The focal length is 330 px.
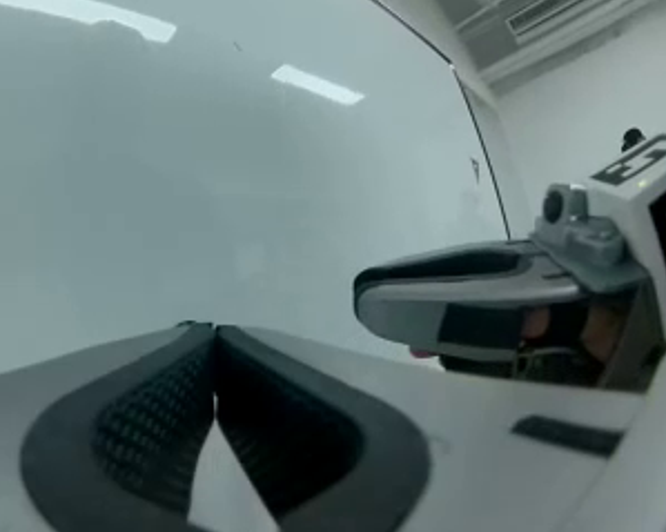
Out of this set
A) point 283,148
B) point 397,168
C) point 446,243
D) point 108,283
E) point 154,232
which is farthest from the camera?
point 446,243

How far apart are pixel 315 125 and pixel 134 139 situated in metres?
0.189

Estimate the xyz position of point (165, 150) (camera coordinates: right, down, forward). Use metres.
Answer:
(-0.105, -0.071, 0.187)

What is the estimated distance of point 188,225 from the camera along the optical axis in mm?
198

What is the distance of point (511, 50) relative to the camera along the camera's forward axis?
3289mm

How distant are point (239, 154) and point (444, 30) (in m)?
3.368

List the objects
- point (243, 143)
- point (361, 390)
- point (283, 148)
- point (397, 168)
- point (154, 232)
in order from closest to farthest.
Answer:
point (361, 390), point (154, 232), point (243, 143), point (283, 148), point (397, 168)

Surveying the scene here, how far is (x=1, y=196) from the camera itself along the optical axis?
111 mm

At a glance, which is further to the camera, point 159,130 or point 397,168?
point 397,168

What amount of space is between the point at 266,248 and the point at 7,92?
0.202 metres

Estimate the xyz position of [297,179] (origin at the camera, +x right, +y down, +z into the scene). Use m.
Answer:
(-0.028, -0.073, 0.283)

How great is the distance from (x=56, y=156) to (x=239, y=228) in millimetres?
131

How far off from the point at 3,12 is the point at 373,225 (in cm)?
37.1

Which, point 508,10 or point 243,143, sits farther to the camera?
point 508,10

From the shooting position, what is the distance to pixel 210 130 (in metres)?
0.215

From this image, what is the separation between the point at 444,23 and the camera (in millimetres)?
2794

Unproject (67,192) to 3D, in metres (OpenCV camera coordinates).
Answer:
(-0.138, -0.032, 0.139)

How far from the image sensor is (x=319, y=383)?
0.272 feet

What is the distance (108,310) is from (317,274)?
0.170m

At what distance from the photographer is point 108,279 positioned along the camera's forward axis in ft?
0.518

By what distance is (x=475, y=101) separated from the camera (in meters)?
2.744

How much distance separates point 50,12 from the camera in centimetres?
11.7

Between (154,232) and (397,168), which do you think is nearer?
(154,232)
